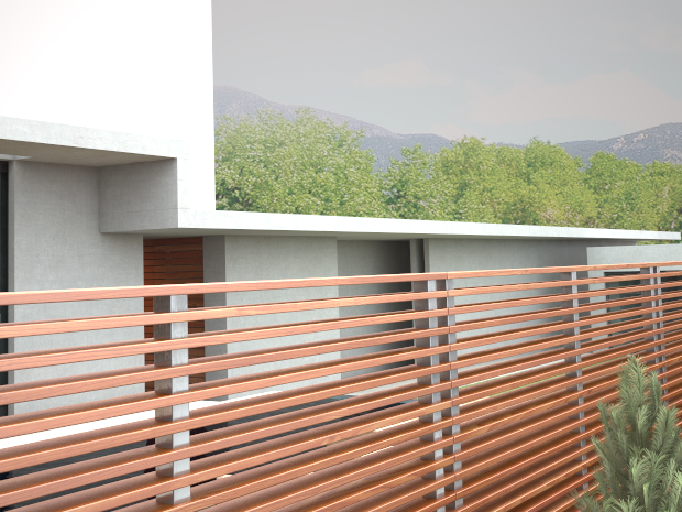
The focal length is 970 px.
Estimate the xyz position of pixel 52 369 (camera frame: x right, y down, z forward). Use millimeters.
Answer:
(-3785, 1477, 12825)

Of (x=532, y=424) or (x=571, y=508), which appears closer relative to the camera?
(x=532, y=424)

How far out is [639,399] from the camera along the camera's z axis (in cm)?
458

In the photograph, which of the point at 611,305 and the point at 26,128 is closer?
the point at 611,305

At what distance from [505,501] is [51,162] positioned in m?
9.25

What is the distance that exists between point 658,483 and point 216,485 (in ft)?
7.51

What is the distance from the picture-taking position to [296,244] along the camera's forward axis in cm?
1750

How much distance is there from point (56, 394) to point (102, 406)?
0.67 feet

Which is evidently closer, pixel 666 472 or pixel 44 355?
pixel 44 355

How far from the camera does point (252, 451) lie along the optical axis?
3.51 m

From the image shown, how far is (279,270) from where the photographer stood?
17059mm

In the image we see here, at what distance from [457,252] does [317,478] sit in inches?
757

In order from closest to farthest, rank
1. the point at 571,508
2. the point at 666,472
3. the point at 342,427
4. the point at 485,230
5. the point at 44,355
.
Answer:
the point at 44,355 < the point at 342,427 < the point at 666,472 < the point at 571,508 < the point at 485,230

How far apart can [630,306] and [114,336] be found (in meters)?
15.8

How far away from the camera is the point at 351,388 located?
3949 mm

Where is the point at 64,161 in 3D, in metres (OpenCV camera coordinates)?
(-3.66, -1.25, 12.70)

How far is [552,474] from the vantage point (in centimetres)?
585

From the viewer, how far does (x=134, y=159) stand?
41.7 feet

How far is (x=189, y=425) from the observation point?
3147 mm

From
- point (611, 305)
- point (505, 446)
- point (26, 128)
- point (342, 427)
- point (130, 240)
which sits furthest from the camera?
point (130, 240)

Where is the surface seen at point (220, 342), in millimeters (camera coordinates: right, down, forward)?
(-404, 289, 3283)

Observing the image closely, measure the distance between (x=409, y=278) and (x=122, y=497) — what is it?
186cm

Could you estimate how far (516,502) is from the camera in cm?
525
